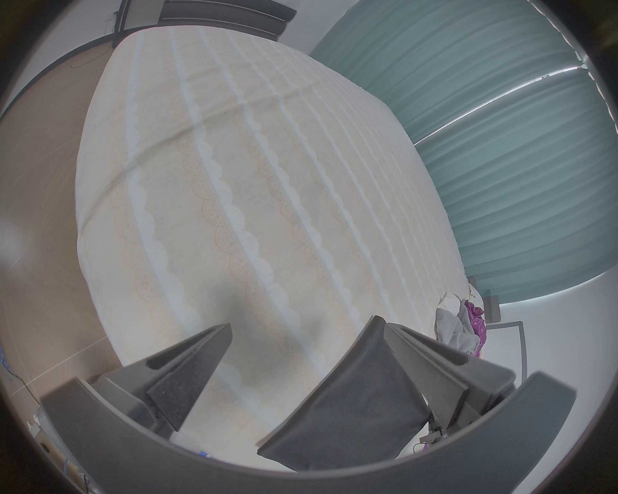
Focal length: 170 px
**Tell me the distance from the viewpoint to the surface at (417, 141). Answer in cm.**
108.4 centimeters

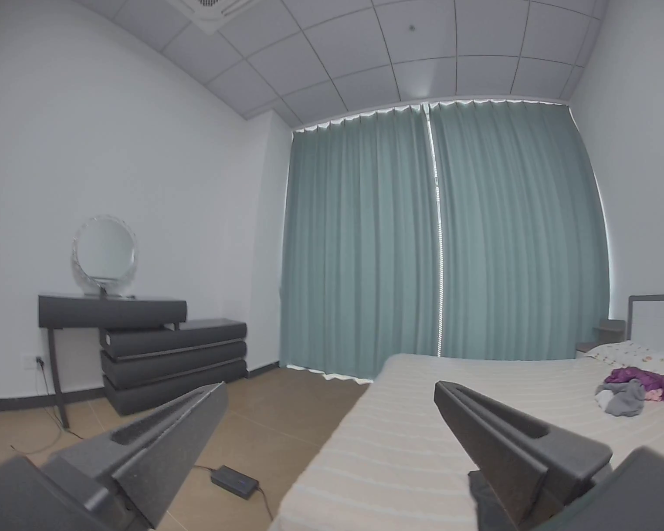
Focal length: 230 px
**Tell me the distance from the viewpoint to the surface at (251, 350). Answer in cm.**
202.4 centimeters

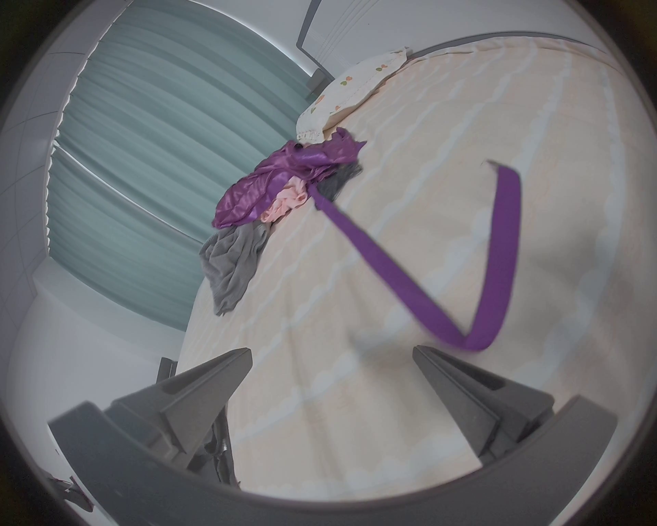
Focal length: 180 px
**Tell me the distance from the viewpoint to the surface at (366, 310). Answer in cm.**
12.9 centimeters

